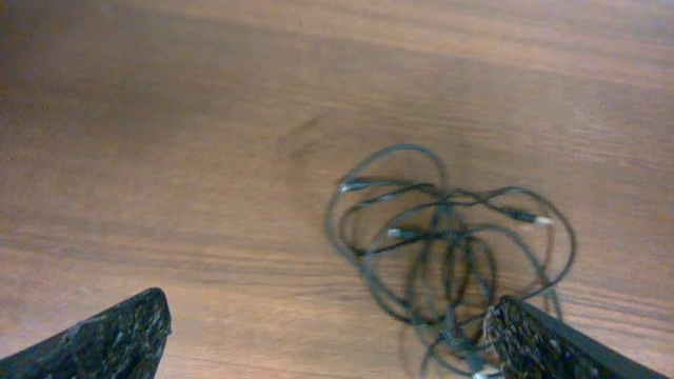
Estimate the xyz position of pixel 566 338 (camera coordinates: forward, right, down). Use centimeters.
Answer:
(7.0, 4.7, 3.1)

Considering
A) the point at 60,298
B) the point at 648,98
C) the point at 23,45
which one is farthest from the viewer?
the point at 648,98

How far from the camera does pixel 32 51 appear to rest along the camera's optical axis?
0.343m

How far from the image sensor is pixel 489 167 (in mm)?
351

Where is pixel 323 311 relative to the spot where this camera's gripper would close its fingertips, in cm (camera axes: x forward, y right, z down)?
(20.2, -1.1, 7.2)

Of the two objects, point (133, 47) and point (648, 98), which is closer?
point (133, 47)

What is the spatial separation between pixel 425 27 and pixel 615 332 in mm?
365

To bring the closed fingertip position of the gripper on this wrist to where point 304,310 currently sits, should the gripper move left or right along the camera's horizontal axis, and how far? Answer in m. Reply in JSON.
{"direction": "left", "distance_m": 0.028}

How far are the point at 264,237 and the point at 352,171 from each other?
104mm

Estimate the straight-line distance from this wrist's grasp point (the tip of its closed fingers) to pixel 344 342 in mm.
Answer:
219

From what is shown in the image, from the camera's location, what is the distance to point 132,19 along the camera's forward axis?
1.194 ft

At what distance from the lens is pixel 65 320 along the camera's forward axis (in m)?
0.277

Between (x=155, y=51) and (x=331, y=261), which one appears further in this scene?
(x=155, y=51)

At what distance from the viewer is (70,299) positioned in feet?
0.924

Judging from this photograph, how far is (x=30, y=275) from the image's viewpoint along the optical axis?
28.4 centimetres

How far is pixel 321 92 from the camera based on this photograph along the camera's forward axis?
35.9 cm

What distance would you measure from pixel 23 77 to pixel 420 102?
0.400m

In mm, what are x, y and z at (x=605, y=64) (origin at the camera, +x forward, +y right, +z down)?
(402, 318, -149)

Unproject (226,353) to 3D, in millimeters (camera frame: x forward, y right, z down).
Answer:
(281, -92, 135)

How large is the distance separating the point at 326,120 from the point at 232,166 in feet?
0.344

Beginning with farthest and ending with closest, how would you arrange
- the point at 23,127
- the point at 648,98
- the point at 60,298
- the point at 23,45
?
the point at 648,98, the point at 23,45, the point at 23,127, the point at 60,298

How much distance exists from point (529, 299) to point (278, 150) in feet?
0.905

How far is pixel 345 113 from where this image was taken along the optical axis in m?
0.354

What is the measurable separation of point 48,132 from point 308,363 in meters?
0.322

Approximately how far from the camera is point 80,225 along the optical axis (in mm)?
299

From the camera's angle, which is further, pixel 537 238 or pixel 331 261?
pixel 537 238

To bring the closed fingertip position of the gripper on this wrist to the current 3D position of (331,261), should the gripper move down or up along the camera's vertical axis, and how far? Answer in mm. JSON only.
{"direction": "down", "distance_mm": 31}
